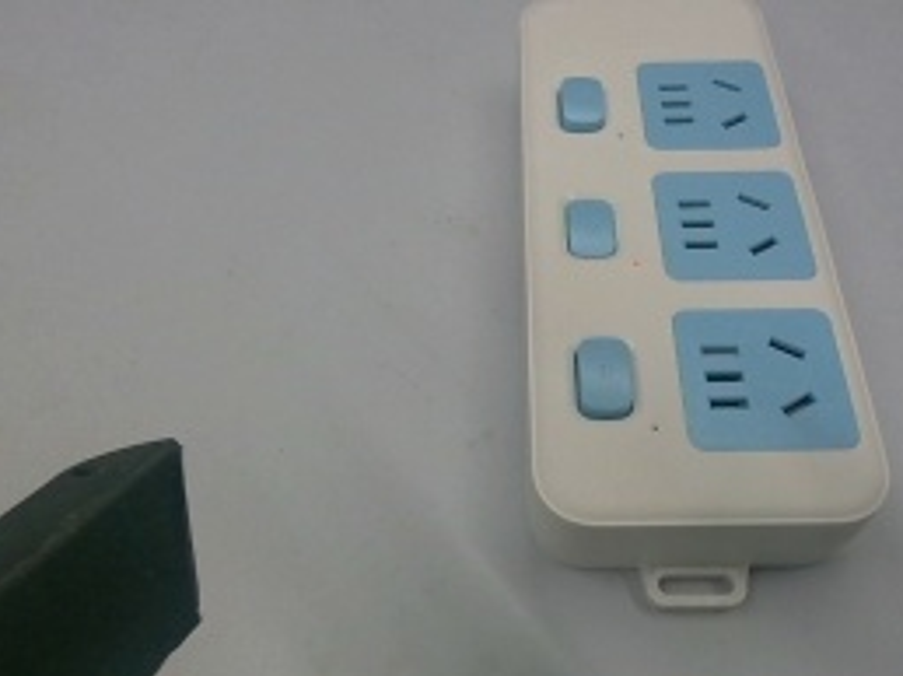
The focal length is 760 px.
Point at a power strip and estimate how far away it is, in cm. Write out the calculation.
Location: (698, 295)
Endpoints: (528, 306), (843, 301)
Size in pixels = √((843 - 528)² + (306 - 301)²) = 315 px
Physical size ≈ 6.9 cm
Distance from the camera = focal length · physical size / size in pixels = 760 · 6.9 / 315 = 16.6 cm
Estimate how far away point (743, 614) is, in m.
0.16
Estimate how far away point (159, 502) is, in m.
0.08
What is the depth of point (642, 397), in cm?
15.6
